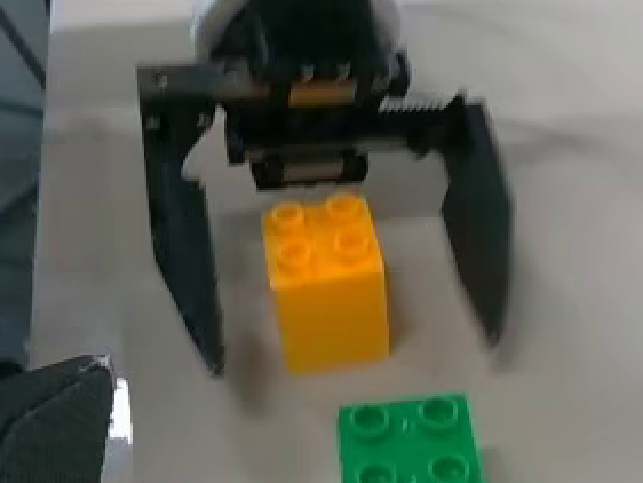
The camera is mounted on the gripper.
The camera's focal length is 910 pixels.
What's the distance from my viewpoint to the point at x=591, y=481, in inches?
Answer: Around 8.7 in.
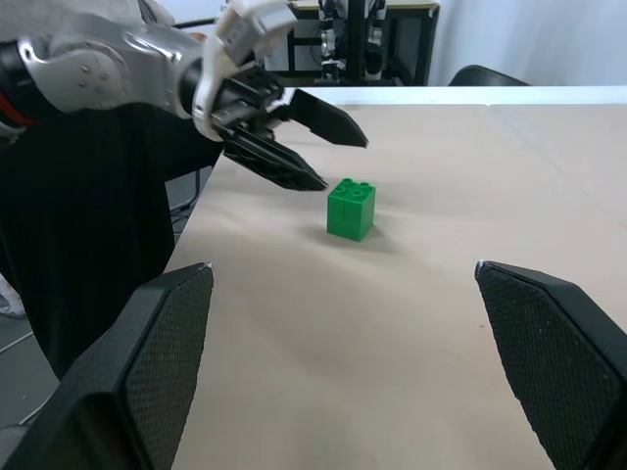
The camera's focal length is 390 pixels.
What's the distance from my viewpoint to the green cube located at x=351, y=209, in inches?
Answer: Around 11.5 in.
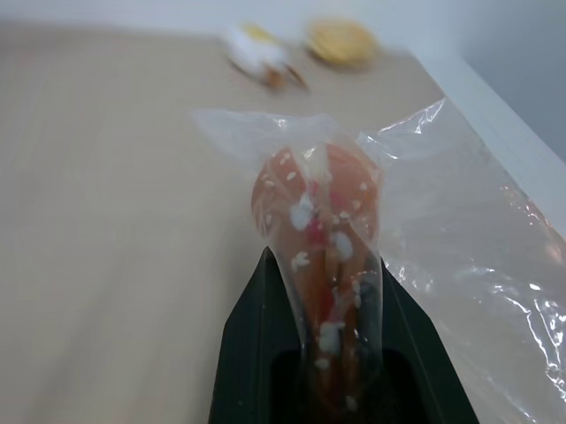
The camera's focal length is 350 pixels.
What's the distance from my viewpoint to the point at x=429, y=359, in inches?
Answer: Around 2.4 in.
